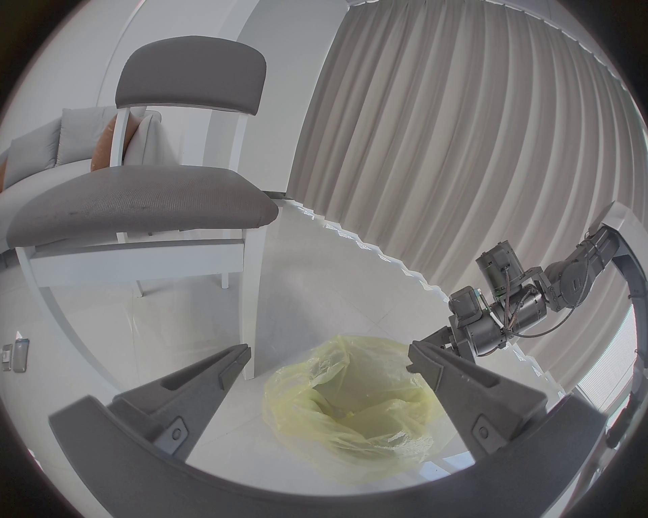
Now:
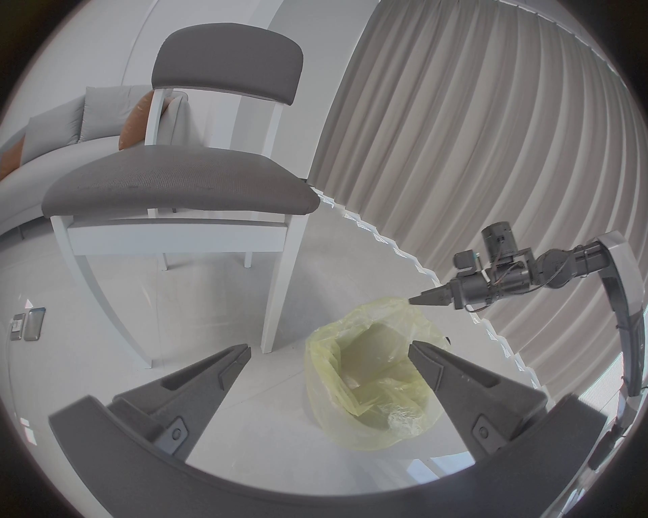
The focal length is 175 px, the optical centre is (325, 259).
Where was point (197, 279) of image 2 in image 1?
[174, 304]
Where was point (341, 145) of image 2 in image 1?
[317, 155]
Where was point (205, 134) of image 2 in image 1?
[179, 152]
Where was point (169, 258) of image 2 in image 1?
[144, 285]
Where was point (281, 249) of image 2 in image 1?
[242, 268]
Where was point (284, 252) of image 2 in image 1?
[244, 272]
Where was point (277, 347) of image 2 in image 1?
[261, 371]
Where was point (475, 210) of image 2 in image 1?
[455, 208]
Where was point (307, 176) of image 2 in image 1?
[285, 189]
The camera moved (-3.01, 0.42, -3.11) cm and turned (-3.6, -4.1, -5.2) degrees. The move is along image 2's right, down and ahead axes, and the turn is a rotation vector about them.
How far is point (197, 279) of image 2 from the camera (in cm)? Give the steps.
Match in image 1: (174, 304)
Lens distortion: too large to triangulate
Depth by eye ≈ 55.5 cm
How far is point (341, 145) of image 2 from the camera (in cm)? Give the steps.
Match in image 1: (317, 155)
Lens distortion: too large to triangulate
Depth by eye ≈ 162.8 cm
